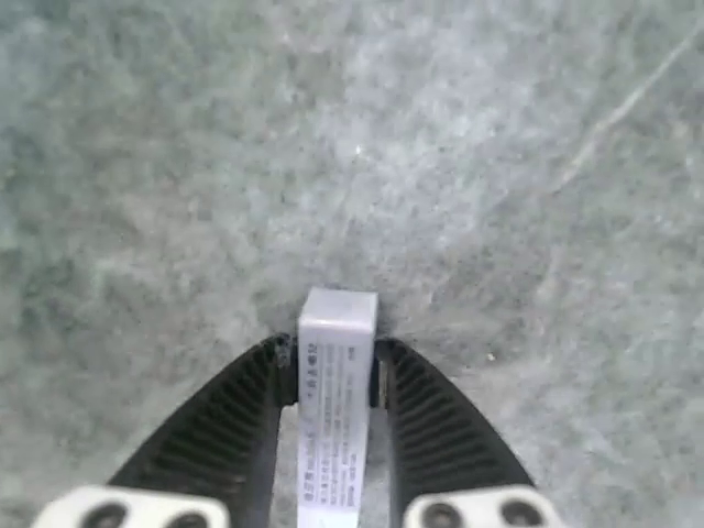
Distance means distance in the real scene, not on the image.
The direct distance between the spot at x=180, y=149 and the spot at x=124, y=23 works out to 1.3 inches.
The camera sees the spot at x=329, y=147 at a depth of 5.4 inches.
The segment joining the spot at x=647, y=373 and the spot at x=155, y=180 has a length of 6.3 inches.
